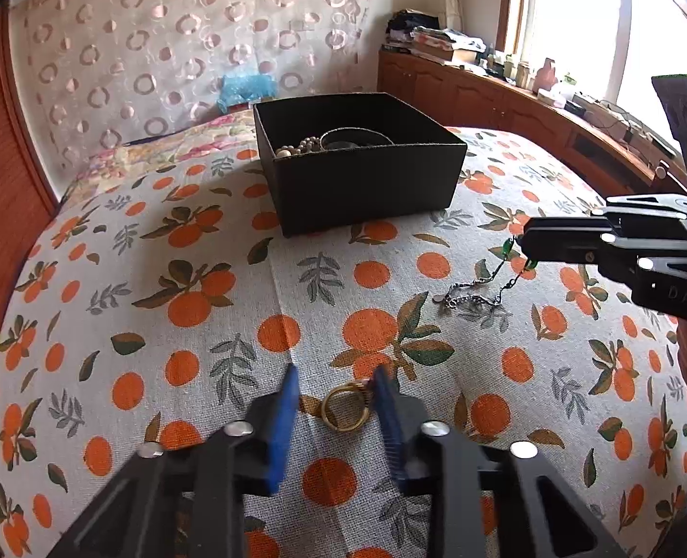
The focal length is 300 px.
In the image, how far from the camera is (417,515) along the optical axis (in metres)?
0.089

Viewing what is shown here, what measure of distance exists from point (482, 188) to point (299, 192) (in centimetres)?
17.7

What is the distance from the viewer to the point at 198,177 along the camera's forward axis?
0.800 ft

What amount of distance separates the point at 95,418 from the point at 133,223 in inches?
6.39

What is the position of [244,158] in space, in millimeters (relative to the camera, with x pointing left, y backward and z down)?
(95, -263, -118)

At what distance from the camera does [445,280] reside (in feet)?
0.559

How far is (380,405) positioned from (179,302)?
12.6cm

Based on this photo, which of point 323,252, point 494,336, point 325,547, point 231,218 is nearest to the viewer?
point 325,547

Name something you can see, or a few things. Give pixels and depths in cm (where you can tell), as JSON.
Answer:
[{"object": "gold ring", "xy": [345, 408]}, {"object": "wooden cabinet", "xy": [506, 104], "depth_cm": 110.5}, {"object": "black open box", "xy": [362, 162], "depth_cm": 16.3}]

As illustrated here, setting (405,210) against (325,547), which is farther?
(405,210)

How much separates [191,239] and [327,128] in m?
0.160

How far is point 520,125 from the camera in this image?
42.97 inches

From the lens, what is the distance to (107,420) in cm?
10.3

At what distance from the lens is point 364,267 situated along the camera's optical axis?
17.4 centimetres

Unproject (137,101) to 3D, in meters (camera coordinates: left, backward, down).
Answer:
(1.271, -1.291, -1.151)

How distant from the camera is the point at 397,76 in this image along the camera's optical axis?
5.627 ft

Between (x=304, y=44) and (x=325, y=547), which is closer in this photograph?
(x=325, y=547)

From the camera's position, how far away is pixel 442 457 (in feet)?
0.199
